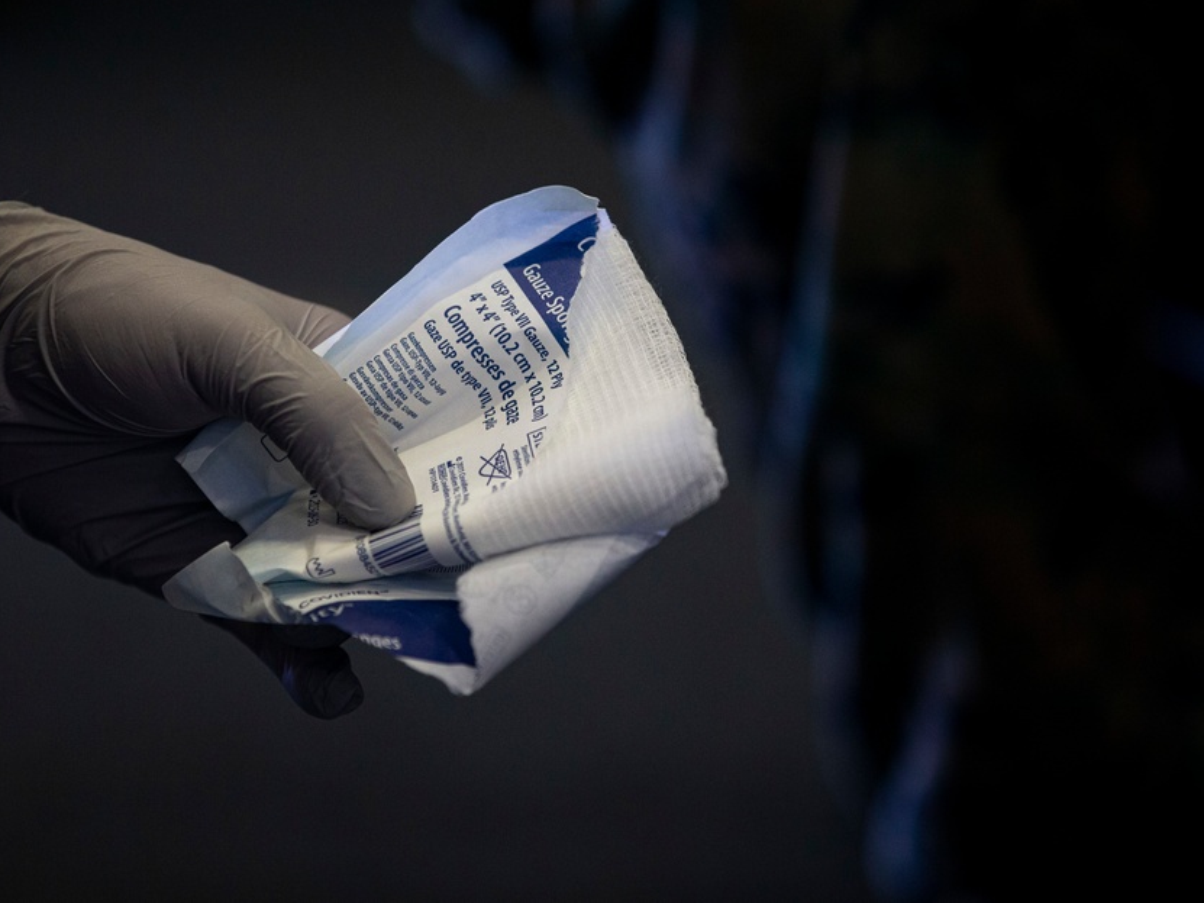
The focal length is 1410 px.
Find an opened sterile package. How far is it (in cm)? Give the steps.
Position in the image: (481, 452)
Edges: (238, 618), (659, 300)
Apparent size = sqrt((659 - 238)^2 + (618 - 300)^2) = 528 px
Real size: about 11.9 cm
Depth = focal length * real size / apparent size = 1410 * 11.9 / 528 = 31.8 cm
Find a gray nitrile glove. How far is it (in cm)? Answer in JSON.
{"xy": [122, 397], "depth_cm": 35.7}
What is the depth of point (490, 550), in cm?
30.5
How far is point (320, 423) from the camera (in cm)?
33.3
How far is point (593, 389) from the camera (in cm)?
31.2
